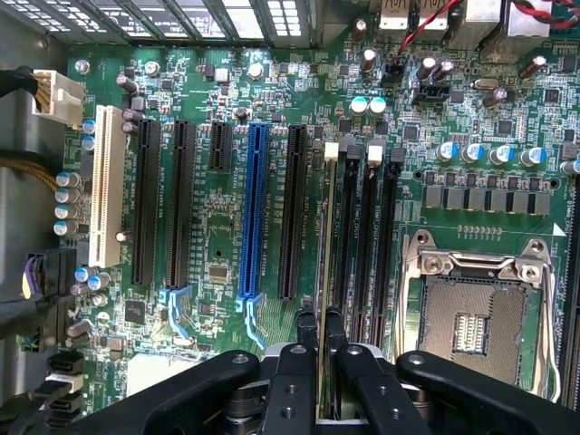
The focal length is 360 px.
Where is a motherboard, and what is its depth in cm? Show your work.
Pixel: (250, 186)
Endpoints: (55, 225), (571, 210)
Span in the image = √((571 - 55)² + (225 - 210)²) = 516 px
Actual span ≈ 27.2 cm
Depth = focal length · actual span / span in the image = 360 · 27.2 / 516 = 19.0 cm
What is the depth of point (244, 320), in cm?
19.6
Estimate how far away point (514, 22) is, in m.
0.149
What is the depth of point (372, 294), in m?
0.186
